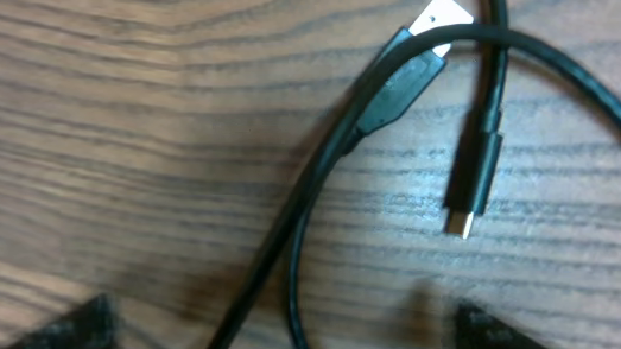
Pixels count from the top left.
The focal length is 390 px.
Prompt: Estimate depth: the spot at pixel (35, 186).
[a] 12.8 cm
[b] 101.0 cm
[c] 50.8 cm
[d] 25.5 cm
Response: a

Prompt: Tell me the distance between the camera and the spot at pixel (176, 101).
[a] 12.6 cm
[b] 7.7 cm
Response: a

Prompt: the depth at the spot at pixel (375, 331)?
[a] 31.1 cm
[b] 18.9 cm
[c] 51.2 cm
[d] 11.5 cm
Response: d

Prompt: For this image, determine the depth of the spot at pixel (328, 20).
[a] 2.6 cm
[b] 12.4 cm
[c] 5.7 cm
Response: b

Prompt: Please report the distance between the lens and the spot at pixel (191, 121).
[a] 24.8 cm
[b] 12.5 cm
Response: b

Prompt: Can you tell how far the spot at pixel (267, 336) is from the camera?
[a] 11.8 cm
[b] 3.2 cm
[c] 6.2 cm
Response: a

Prompt: Looking at this photo, what's the depth of the spot at pixel (337, 292)?
[a] 8.1 cm
[b] 11.7 cm
Response: b

Prompt: Give an estimate of the distance between the spot at pixel (176, 101) and the spot at pixel (337, 292).
[a] 2.0 cm
[b] 4.0 cm
[c] 8.0 cm
[d] 1.0 cm
Response: c

